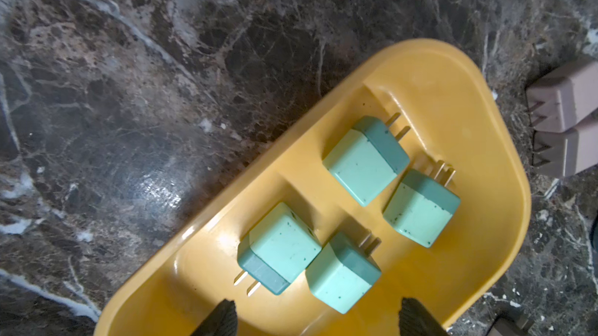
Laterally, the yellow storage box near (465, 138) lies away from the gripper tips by 9.9 cm right.
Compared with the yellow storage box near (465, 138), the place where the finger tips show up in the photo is lower.
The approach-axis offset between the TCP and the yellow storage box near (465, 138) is 9.4 cm.
